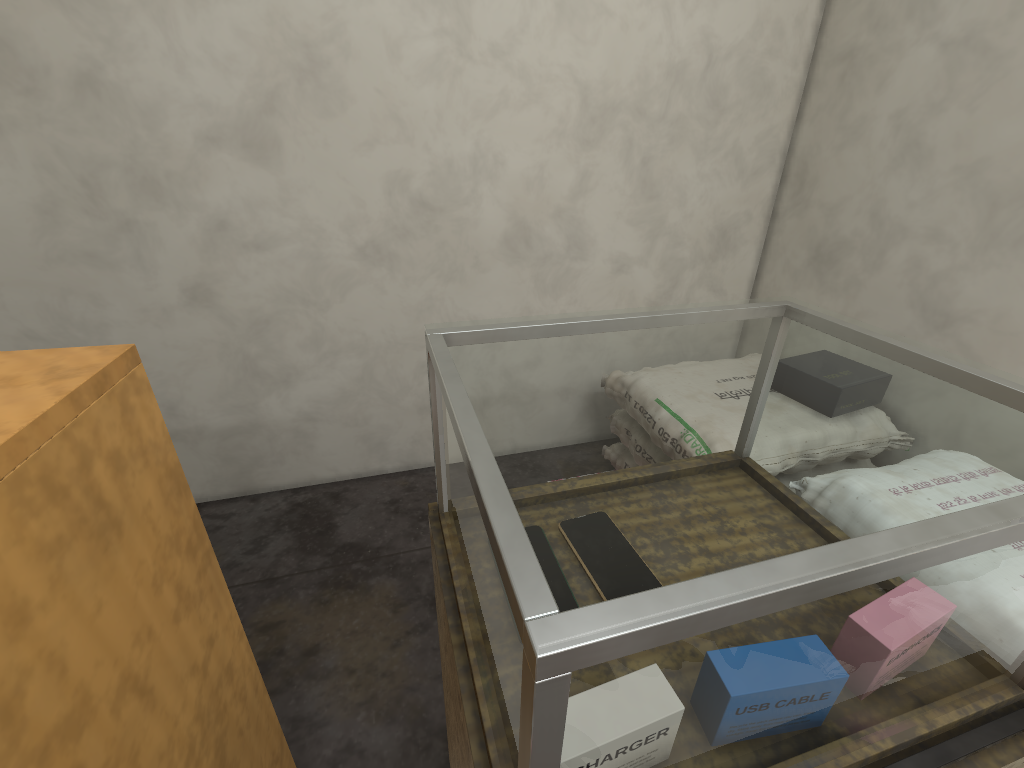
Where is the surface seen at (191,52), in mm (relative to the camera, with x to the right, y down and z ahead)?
(-738, -763, 1058)

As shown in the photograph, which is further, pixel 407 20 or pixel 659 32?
pixel 659 32

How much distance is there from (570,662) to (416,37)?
4.644 ft

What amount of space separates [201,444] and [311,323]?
54.1 cm

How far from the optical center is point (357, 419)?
62.24 inches

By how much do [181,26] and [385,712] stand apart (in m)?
1.58

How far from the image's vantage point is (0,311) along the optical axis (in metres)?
1.17

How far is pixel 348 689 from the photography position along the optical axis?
3.371 ft

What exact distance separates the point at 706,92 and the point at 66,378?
5.532ft

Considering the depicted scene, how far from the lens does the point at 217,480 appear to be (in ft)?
5.04

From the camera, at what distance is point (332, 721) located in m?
0.97

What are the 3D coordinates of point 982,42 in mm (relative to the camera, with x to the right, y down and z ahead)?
(1091, -792, 1066)

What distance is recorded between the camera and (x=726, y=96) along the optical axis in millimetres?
1445

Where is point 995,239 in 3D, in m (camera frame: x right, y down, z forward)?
(1.139, -0.340, 1.082)

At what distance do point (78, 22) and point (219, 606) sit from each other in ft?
4.20

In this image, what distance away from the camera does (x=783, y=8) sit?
4.515 ft

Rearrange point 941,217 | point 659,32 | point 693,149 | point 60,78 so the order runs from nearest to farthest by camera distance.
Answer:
1. point 60,78
2. point 941,217
3. point 659,32
4. point 693,149

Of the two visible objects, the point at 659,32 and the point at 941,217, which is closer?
the point at 941,217

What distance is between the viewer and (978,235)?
3.648 feet

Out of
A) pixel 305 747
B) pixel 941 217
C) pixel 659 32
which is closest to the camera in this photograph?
pixel 305 747

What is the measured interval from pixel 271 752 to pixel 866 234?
183.3cm

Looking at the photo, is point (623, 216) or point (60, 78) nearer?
point (60, 78)

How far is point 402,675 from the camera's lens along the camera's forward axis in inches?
41.60
